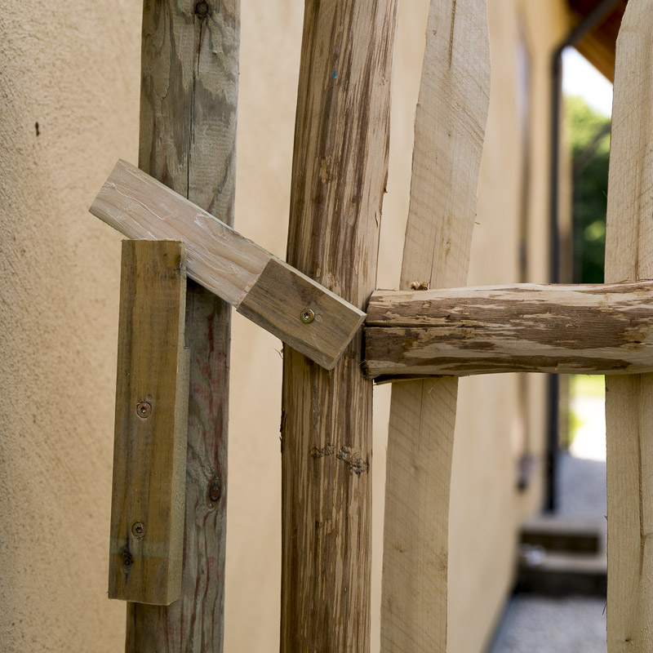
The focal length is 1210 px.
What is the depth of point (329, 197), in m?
0.935
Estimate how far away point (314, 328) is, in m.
0.909
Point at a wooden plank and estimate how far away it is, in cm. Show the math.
Position in the image: (150, 426)
Endpoints: (145, 602), (155, 242)
Apparent size = sqrt((155 - 145)^2 + (602 - 242)^2) = 360 px
Physical size ≈ 27.0 cm
Distance from the camera = focal length * physical size / apparent size = 1210 * 27.0 / 360 = 90.8 cm
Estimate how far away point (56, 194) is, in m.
1.032
